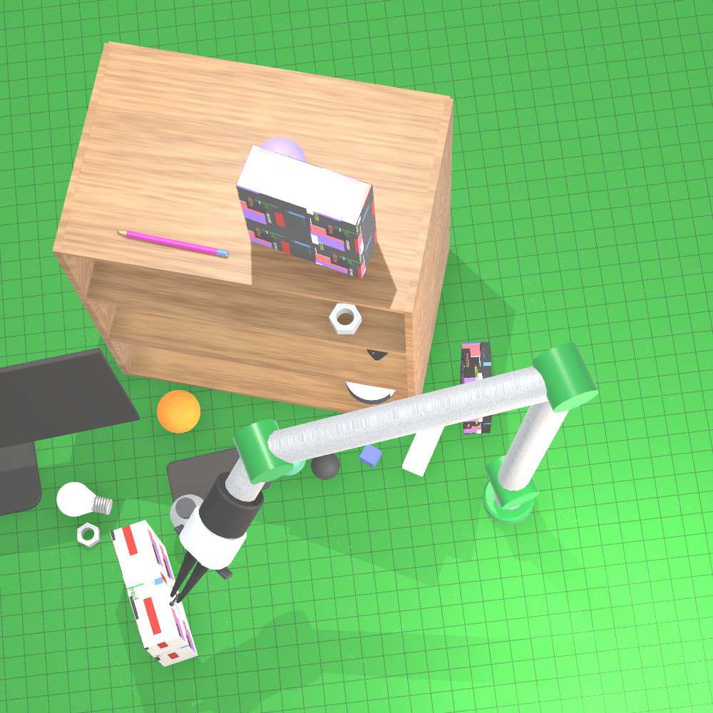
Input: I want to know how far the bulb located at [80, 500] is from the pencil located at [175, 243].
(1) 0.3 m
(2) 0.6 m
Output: 2
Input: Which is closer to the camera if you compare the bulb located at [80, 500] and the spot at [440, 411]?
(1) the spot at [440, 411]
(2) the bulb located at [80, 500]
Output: 1
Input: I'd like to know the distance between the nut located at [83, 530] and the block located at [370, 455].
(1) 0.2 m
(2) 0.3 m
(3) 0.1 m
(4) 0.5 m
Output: 4
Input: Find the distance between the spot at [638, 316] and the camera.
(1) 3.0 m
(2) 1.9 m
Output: 1
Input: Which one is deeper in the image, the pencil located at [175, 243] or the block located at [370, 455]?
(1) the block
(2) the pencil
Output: 1
